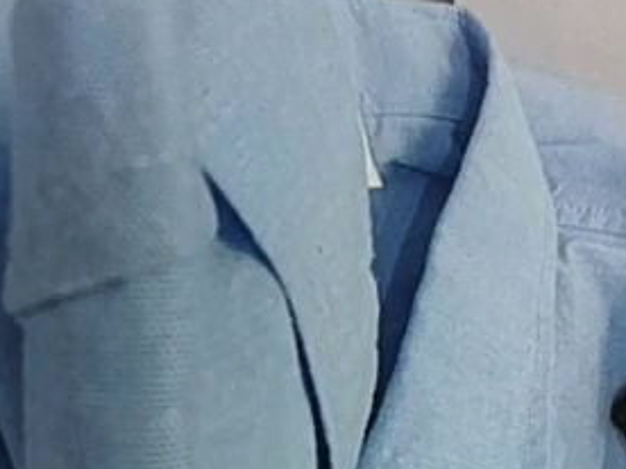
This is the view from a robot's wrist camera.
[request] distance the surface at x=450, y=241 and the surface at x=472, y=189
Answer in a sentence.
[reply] The Euclidean distance from the surface at x=450, y=241 to the surface at x=472, y=189 measures 1.6 centimeters.
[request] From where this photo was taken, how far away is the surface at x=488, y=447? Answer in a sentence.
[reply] The camera sees the surface at x=488, y=447 at a depth of 17.0 centimeters.
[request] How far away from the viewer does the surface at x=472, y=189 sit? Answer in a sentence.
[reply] The photo places the surface at x=472, y=189 at a depth of 18.3 centimeters.
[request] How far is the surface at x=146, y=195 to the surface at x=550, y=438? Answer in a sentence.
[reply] The distance from the surface at x=146, y=195 to the surface at x=550, y=438 is 16.0 centimeters.
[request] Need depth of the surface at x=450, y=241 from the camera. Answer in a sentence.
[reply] The distance between the lens and the surface at x=450, y=241 is 17.6 centimeters.
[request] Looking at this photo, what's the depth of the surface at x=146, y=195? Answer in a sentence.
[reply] The distance between the lens and the surface at x=146, y=195 is 6.0 centimeters.
